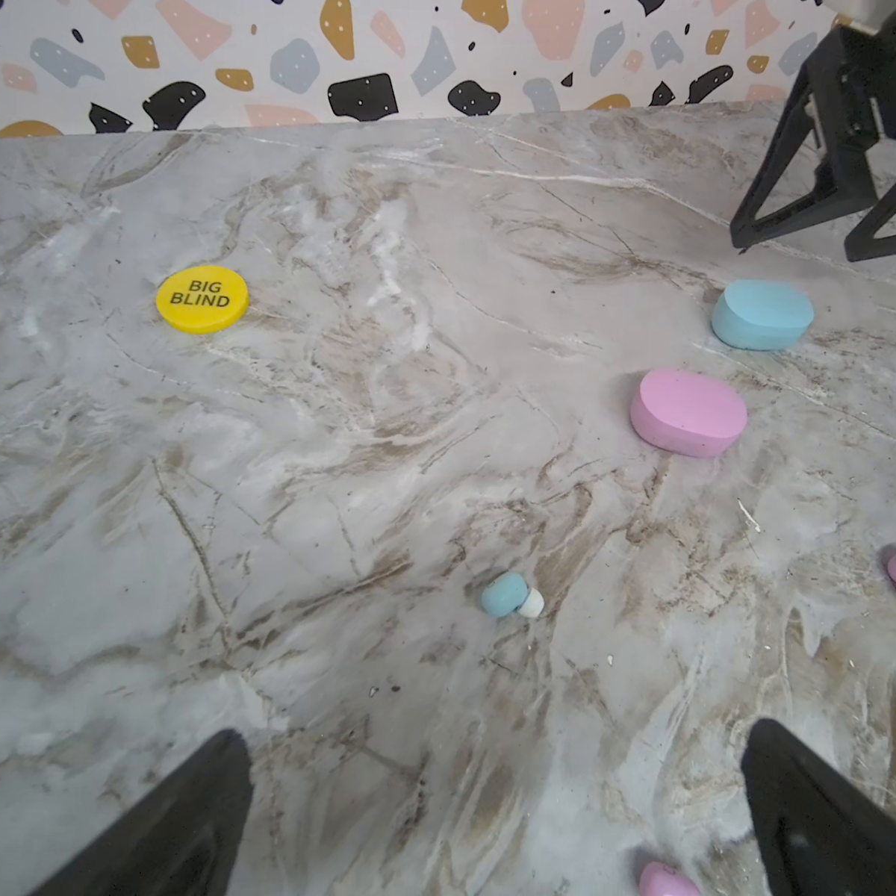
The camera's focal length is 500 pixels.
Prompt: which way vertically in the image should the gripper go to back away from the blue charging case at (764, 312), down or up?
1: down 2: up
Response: 1

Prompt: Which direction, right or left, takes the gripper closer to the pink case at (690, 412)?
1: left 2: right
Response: 2

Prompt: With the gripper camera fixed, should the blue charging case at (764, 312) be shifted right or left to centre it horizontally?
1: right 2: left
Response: 2

